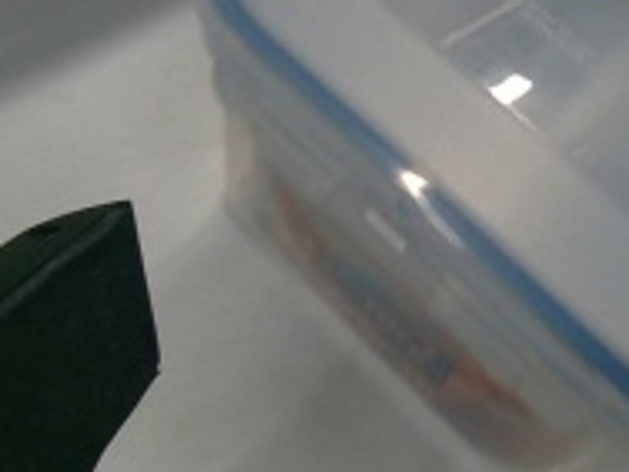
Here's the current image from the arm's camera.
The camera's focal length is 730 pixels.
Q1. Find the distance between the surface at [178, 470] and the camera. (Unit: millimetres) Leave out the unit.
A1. 149

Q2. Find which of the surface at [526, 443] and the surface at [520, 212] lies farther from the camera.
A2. surface at [526, 443]

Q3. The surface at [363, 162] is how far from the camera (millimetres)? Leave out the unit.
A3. 116

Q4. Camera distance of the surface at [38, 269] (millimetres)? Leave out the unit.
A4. 78

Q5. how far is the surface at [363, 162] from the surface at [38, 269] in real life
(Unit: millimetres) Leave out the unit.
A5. 54

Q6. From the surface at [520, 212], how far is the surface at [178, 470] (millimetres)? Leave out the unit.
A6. 86

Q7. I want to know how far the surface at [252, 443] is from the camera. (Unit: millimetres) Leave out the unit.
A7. 154

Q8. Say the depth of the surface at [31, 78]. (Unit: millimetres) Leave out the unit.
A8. 199

